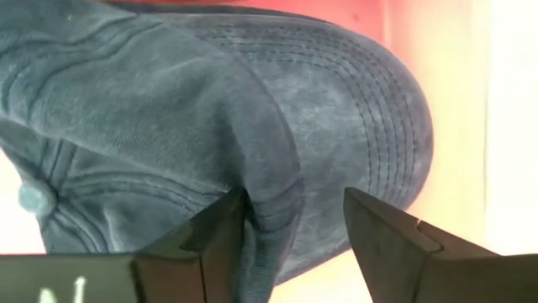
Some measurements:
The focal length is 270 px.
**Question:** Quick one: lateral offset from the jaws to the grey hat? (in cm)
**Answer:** 4.9 centimeters to the left.

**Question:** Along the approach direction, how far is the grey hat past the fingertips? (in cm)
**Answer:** Approximately 1.0 centimeters.

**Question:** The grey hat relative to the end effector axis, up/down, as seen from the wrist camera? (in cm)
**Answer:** 3.7 centimeters up.

